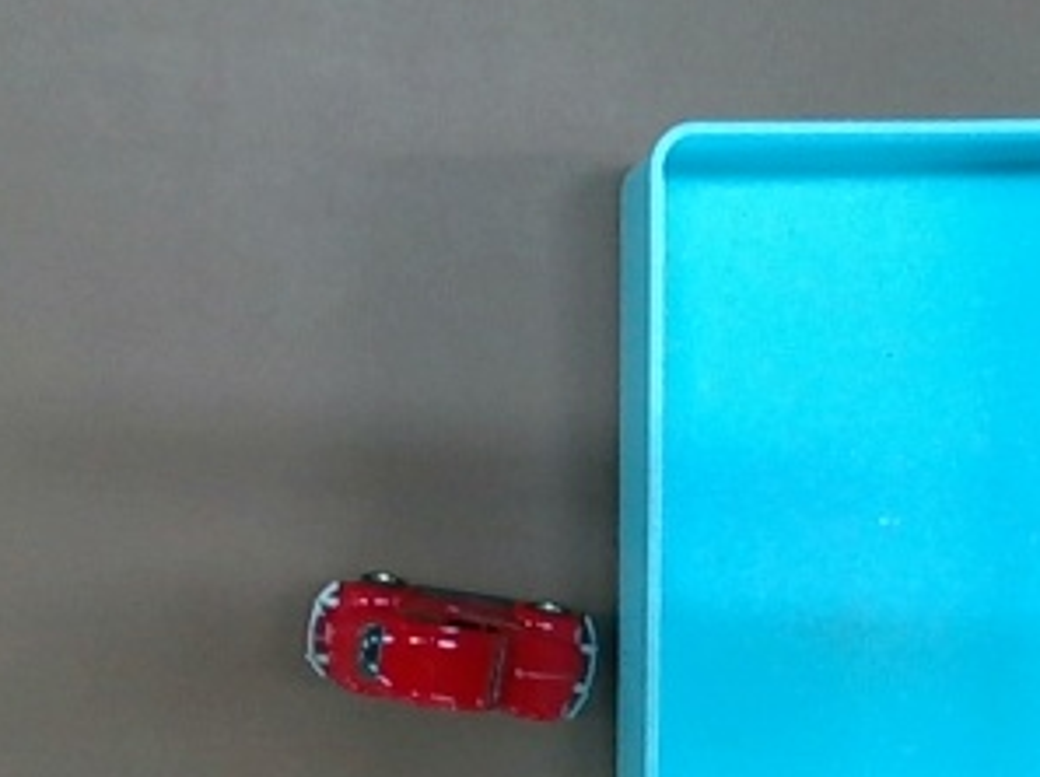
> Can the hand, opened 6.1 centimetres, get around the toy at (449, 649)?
Yes.
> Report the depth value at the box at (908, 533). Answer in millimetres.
558 millimetres.
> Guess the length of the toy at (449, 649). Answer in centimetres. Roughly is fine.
12 centimetres.
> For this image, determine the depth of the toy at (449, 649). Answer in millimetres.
526 millimetres.
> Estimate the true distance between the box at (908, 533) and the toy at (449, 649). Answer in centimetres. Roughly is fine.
20 centimetres.
